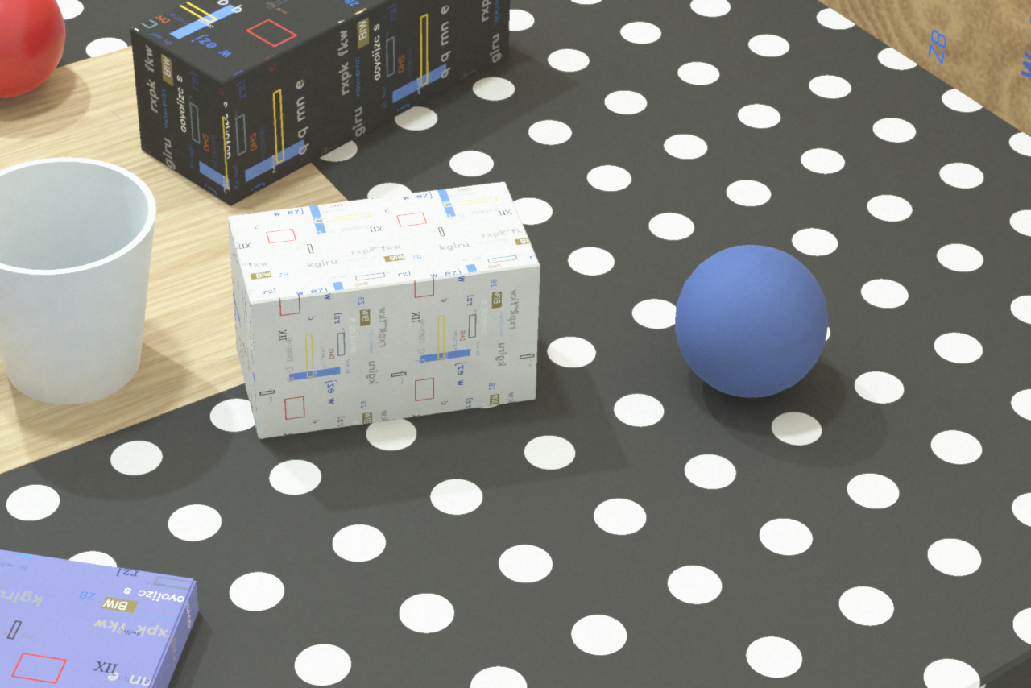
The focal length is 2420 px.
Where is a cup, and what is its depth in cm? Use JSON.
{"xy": [77, 308], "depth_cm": 101.1}
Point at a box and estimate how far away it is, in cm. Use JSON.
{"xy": [384, 308], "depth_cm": 101.0}
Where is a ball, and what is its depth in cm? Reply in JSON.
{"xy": [751, 321], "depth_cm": 102.3}
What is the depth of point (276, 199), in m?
1.175
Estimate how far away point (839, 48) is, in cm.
129.4
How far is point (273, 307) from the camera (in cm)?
99.5
